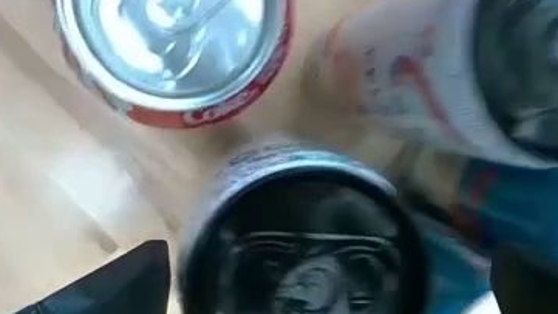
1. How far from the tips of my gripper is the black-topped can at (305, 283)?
About 0.9 cm.
